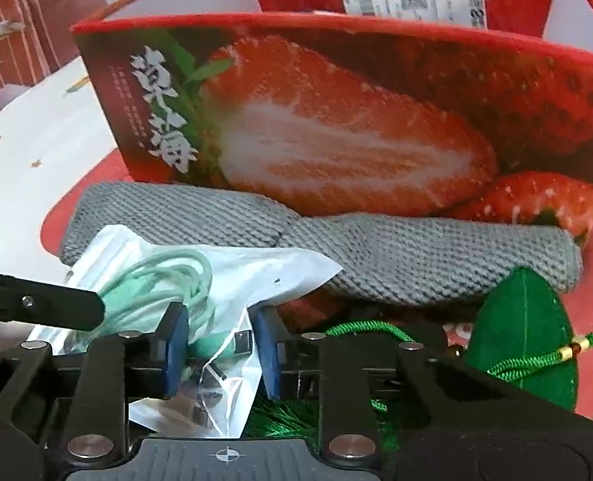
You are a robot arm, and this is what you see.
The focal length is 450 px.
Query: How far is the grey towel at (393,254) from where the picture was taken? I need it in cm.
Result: 20.9 centimeters
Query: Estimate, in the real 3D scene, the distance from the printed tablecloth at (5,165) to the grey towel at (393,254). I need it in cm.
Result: 37.0 centimeters
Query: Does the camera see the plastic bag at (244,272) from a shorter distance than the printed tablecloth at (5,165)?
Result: yes
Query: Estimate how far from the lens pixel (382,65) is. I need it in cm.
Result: 17.3 centimeters
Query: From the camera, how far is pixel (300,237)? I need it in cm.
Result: 22.4 centimeters
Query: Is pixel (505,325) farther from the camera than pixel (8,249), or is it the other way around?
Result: pixel (8,249)
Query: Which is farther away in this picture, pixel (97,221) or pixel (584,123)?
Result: pixel (97,221)
